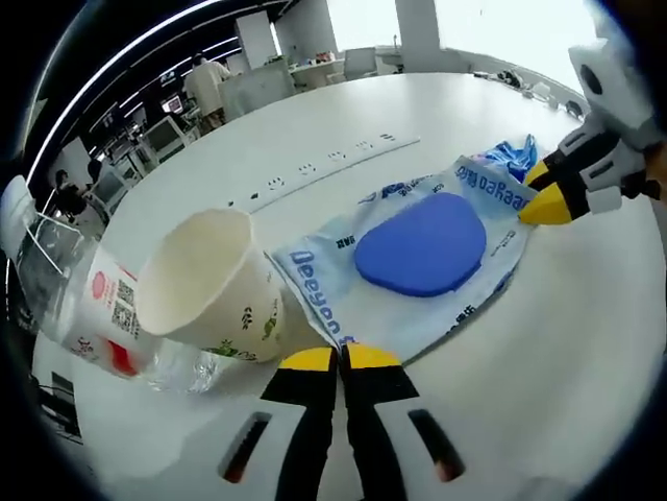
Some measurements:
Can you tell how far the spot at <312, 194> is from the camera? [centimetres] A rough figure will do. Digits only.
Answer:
22
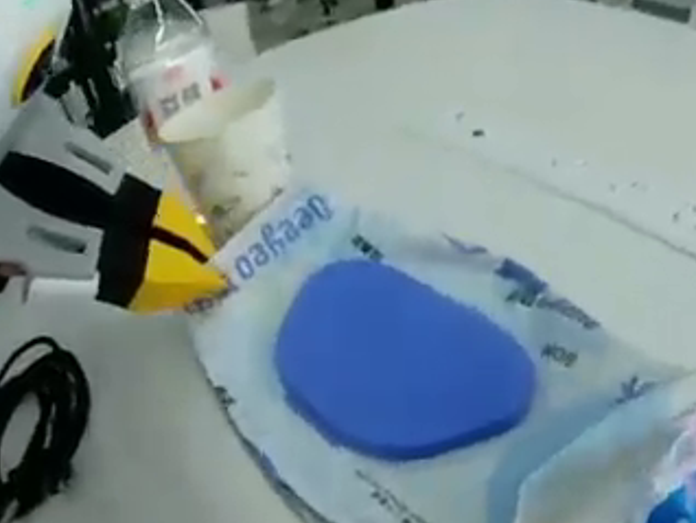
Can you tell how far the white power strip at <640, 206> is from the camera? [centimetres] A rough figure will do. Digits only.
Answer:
22
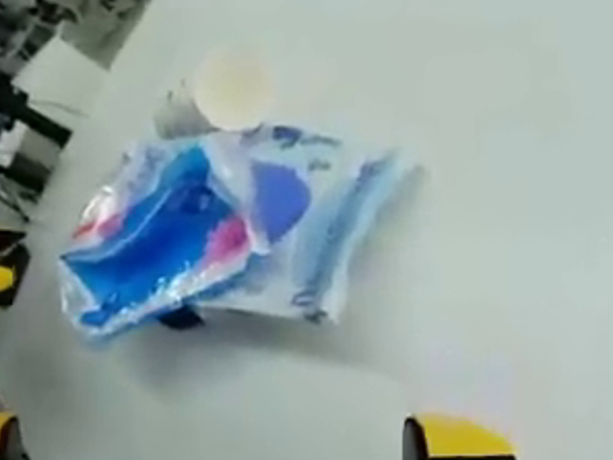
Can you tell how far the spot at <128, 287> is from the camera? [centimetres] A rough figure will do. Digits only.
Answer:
24
